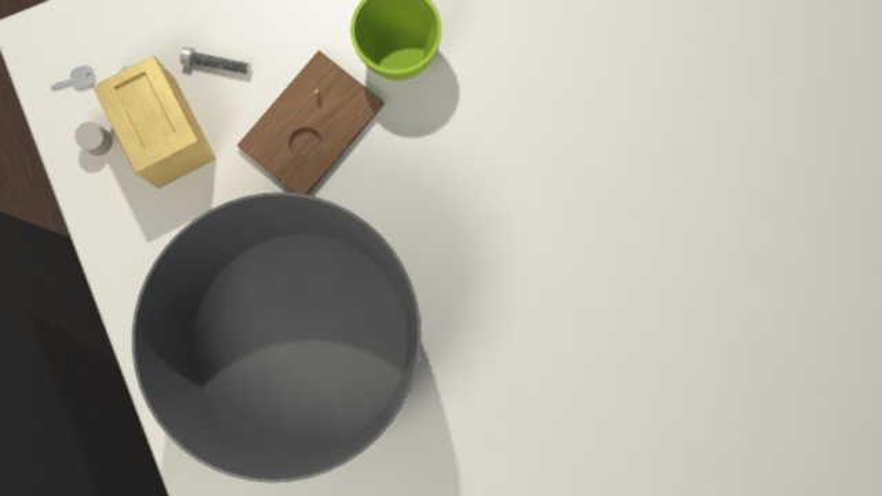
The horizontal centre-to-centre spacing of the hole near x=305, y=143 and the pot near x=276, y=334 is 19 centimeters.
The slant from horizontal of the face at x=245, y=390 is 0 deg.
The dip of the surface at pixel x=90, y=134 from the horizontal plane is 0 deg.
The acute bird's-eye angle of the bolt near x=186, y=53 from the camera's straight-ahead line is 76 deg.
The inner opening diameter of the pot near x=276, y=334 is 23 centimeters.
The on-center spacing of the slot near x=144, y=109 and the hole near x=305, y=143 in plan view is 14 centimeters.
